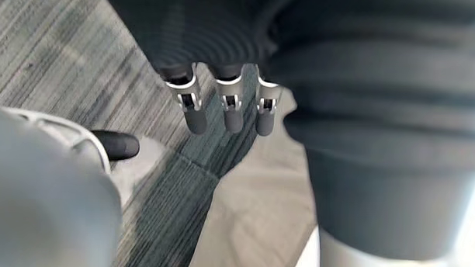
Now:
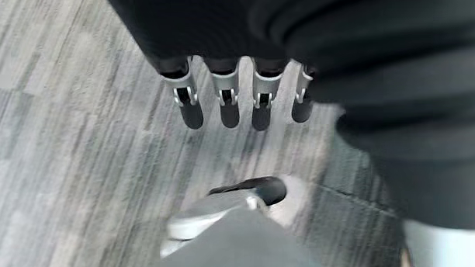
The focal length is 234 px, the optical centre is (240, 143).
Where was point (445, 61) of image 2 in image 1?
on the gripper
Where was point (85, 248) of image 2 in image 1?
out of view
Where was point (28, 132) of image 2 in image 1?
out of view
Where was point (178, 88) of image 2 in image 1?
on the gripper
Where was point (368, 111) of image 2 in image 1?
on the gripper
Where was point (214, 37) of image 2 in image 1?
on the gripper
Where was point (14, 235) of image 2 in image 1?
out of view
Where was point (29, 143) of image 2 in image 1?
out of view
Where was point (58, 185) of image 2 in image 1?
out of view
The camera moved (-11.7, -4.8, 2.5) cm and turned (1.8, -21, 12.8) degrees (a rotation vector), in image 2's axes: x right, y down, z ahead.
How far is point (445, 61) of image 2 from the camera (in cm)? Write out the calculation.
Match in image 1: it moves with the camera, so can't triangulate
Depth by eye ≈ 5.0 cm
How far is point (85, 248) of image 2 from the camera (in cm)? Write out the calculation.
Match in image 1: out of view, so can't triangulate
Depth by eye ≈ 54.7 cm
